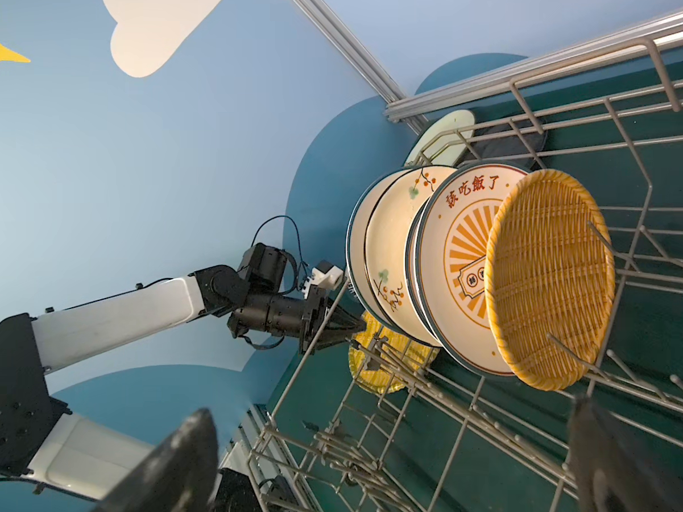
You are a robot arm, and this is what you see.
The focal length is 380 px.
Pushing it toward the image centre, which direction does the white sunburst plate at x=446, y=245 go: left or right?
Left.

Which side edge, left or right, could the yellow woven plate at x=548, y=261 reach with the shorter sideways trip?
Right.

